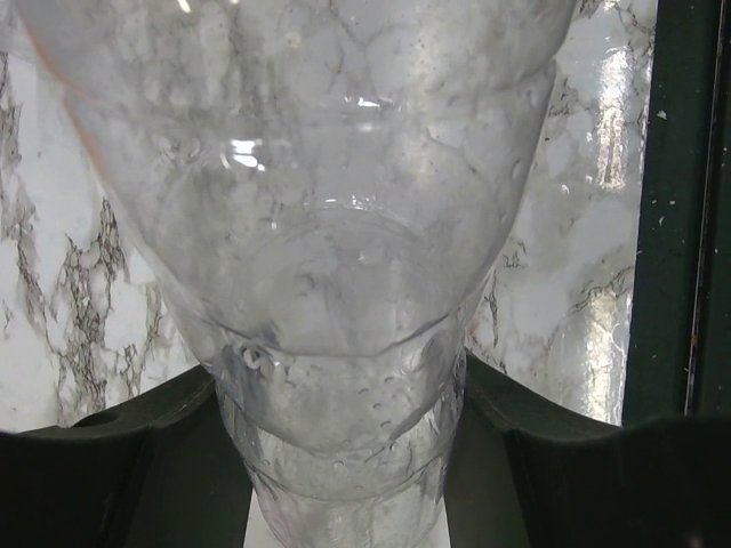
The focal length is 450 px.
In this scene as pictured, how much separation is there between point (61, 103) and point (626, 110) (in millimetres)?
419

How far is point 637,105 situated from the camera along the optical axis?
10.09 inches

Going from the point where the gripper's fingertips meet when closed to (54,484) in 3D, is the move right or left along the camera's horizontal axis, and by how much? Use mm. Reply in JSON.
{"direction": "left", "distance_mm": 30}

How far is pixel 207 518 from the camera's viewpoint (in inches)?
3.47

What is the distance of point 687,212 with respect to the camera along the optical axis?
254mm

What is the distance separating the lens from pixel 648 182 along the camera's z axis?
10.18 inches

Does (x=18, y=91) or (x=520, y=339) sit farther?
(x=18, y=91)

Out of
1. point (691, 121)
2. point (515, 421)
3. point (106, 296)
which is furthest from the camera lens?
point (106, 296)

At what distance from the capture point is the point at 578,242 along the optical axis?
0.267 meters

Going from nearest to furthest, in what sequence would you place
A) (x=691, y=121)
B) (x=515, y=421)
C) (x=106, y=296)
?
(x=515, y=421) → (x=691, y=121) → (x=106, y=296)

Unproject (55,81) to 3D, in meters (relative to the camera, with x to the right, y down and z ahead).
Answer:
(-0.258, -0.163, 0.364)

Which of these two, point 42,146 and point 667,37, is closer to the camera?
point 667,37

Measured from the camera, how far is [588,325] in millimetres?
267

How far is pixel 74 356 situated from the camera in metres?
0.367

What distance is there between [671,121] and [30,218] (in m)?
0.478

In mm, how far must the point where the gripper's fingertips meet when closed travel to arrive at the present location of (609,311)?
188

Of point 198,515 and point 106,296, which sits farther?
point 106,296

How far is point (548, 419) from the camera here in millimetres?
73

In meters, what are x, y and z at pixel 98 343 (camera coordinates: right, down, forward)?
(-0.219, 0.052, 0.360)

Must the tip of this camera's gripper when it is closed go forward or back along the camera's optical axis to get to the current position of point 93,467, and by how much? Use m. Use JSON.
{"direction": "back", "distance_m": 0.095}

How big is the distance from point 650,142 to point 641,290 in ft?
0.284

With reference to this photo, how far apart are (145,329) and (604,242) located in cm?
33.1

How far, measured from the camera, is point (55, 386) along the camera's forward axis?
373 millimetres

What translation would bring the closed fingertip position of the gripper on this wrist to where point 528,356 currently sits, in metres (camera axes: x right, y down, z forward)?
(0.105, 0.029, 0.127)

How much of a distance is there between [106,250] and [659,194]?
0.392 meters

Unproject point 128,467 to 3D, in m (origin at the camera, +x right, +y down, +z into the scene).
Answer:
(-0.033, 0.026, 0.061)

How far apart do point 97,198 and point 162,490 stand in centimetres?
35.5
